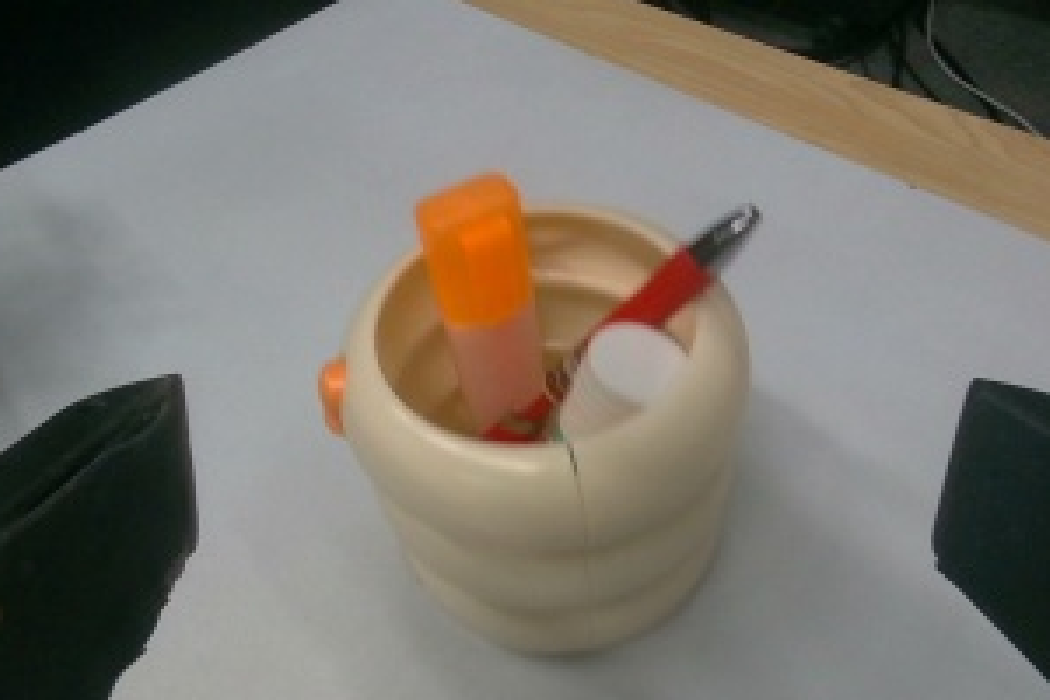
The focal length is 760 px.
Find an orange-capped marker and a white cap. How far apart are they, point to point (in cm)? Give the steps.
Orange-capped marker: pixel (474, 232), depth: about 18.5 cm
White cap: pixel (631, 362), depth: about 17.4 cm
Difference in the image plane: about 4.8 cm
Depth difference = 18.5 - 17.4 = 1.1 cm
Distance = sqrt(difference in the image plane^2 + depth difference^2) = sqrt(4.8^2 + 1.1^2) = 4.9 cm
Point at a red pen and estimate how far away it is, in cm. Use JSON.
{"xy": [684, 274], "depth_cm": 16.9}
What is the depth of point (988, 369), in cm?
27.2
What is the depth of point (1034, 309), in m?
0.286
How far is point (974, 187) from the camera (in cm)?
36.1
